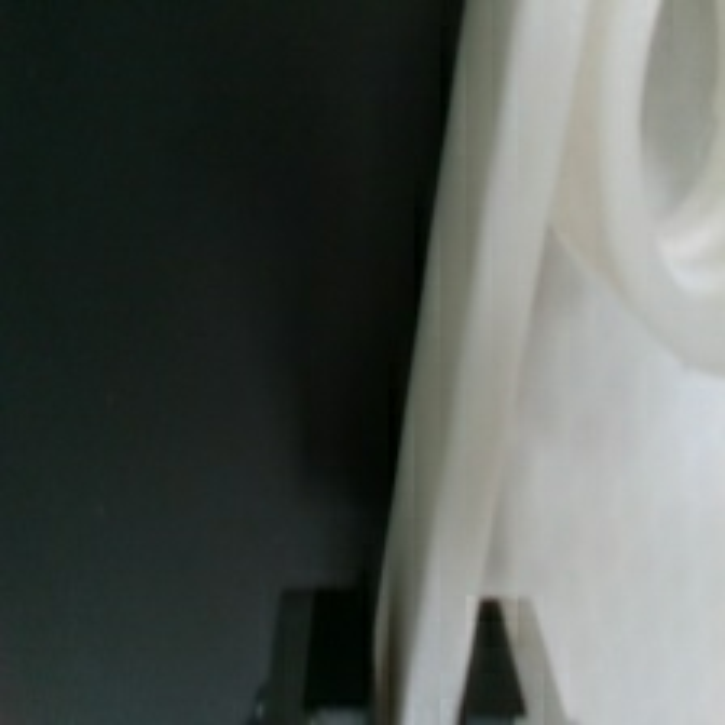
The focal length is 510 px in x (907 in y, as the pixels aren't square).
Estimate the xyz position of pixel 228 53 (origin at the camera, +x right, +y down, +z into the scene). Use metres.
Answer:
(-0.022, -0.027, 0.081)

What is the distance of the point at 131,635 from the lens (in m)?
0.099

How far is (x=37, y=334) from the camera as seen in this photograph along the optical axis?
0.089 meters

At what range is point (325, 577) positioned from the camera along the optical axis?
97 mm

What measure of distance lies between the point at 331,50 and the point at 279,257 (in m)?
0.021

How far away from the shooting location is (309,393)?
0.091m

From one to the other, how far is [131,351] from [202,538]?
0.075ft

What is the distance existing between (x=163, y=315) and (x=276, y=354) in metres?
0.020

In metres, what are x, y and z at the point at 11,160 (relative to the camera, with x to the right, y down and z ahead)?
(-0.058, -0.018, 0.083)

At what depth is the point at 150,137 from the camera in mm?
83

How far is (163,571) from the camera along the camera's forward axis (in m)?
0.097

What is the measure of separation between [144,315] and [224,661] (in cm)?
4.0

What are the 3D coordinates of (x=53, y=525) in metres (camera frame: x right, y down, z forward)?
(-0.058, 0.018, 0.095)

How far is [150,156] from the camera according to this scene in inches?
3.31

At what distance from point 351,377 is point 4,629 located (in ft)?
0.235

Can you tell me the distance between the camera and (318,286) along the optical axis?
88 mm

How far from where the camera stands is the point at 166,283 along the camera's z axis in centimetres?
8.7
